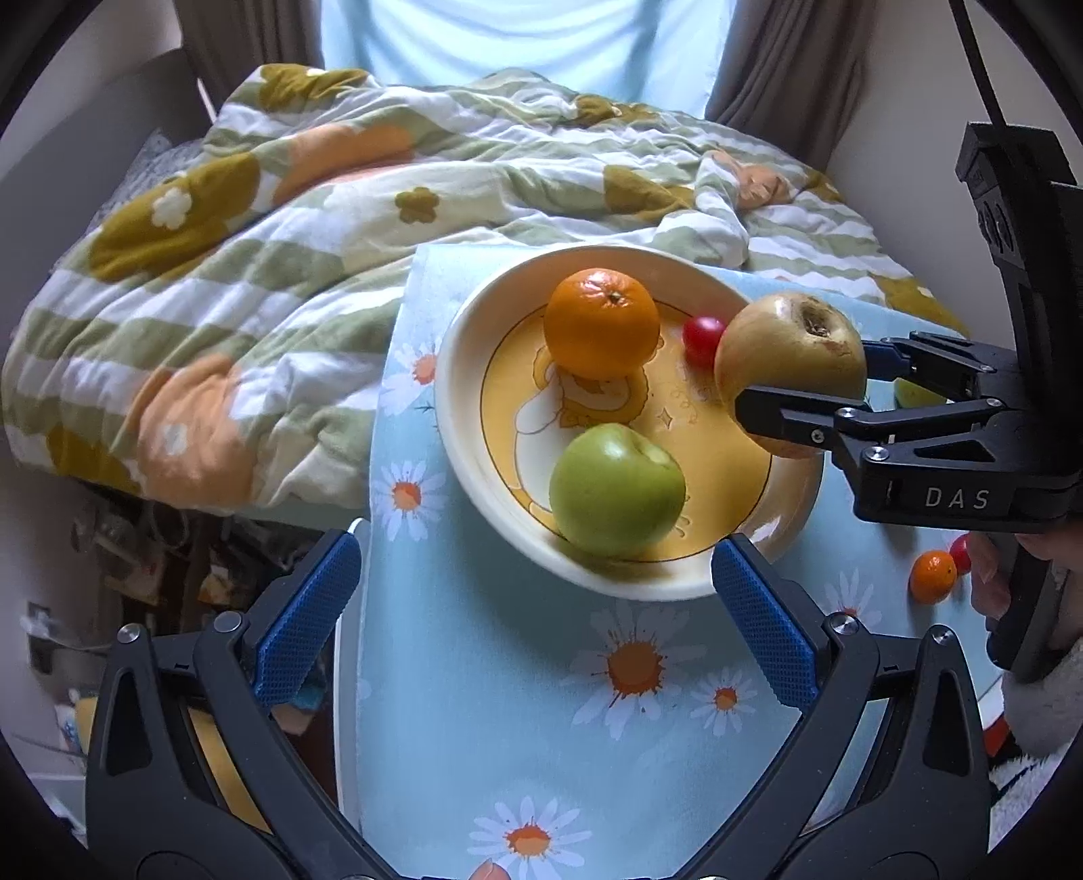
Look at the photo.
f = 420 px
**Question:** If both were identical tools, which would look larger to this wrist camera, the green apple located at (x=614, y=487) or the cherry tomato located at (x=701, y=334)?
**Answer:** The green apple.

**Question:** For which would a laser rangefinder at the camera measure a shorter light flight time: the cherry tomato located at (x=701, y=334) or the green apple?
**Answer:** The green apple.

